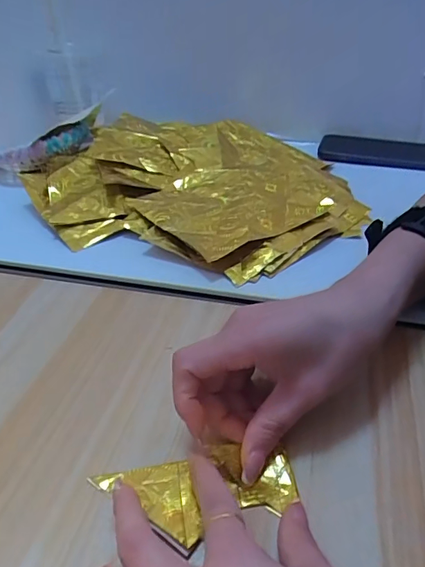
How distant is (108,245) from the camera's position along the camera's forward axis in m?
0.42

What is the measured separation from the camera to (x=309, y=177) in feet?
1.59

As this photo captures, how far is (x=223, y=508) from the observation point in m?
0.19

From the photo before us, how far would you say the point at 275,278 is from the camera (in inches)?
14.65

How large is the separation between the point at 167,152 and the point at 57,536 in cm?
40.7

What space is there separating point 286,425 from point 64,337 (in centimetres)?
18.2

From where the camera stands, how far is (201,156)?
519 mm

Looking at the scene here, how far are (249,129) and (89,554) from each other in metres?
0.51

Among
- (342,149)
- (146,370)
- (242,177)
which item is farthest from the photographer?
(342,149)

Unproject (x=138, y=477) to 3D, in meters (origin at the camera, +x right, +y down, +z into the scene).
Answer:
(-0.039, 0.102, 0.239)

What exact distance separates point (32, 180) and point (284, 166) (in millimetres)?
273

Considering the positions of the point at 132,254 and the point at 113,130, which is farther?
the point at 113,130

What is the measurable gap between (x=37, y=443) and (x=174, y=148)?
14.39 inches

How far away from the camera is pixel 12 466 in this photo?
0.820ft

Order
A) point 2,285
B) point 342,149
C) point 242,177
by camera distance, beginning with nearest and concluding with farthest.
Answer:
point 2,285 → point 242,177 → point 342,149

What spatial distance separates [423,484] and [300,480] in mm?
62

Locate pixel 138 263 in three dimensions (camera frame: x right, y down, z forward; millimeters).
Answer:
(-64, -17, 394)

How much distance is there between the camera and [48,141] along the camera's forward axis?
522 millimetres

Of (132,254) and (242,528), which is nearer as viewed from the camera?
(242,528)

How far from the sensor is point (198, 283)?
0.37 m

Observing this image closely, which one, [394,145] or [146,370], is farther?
[394,145]

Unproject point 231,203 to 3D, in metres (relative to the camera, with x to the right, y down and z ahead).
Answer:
(0.018, -0.076, 0.435)

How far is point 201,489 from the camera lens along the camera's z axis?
0.691ft
